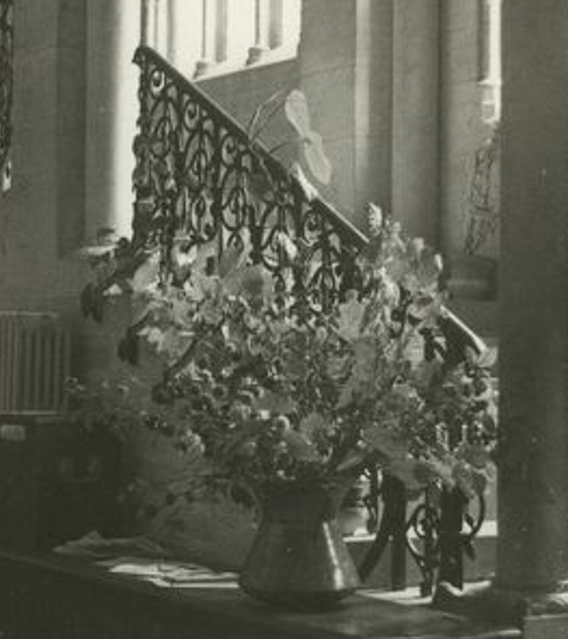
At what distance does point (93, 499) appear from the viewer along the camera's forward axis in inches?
268

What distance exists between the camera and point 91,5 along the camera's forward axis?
769 cm

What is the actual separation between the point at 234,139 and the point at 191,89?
32cm

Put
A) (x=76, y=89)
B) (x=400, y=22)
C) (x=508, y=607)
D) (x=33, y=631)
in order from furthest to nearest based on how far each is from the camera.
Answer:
(x=400, y=22), (x=76, y=89), (x=33, y=631), (x=508, y=607)

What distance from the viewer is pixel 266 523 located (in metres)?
5.29

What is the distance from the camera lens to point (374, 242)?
546cm

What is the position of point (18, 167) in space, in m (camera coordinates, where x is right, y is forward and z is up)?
(-1.19, 8.08, 0.68)

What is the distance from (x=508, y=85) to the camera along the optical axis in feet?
17.7

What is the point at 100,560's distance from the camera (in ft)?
20.7

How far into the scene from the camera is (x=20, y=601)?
258 inches

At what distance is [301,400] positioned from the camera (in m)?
5.23

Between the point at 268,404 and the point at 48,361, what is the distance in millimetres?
2415

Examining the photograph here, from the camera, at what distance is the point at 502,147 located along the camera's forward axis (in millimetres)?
5419

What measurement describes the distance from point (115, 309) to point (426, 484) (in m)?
2.30

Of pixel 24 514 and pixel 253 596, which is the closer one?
pixel 253 596

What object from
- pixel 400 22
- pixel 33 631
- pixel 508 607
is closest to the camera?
pixel 508 607

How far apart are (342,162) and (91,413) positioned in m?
3.82

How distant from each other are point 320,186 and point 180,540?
135 inches

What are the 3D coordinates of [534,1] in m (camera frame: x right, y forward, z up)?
(0.73, 5.35, 0.93)

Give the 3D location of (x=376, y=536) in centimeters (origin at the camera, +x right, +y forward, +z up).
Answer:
(29, 581, -68)

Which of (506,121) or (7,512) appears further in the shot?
(7,512)

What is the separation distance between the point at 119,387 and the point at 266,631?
3.40ft

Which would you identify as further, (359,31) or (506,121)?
(359,31)
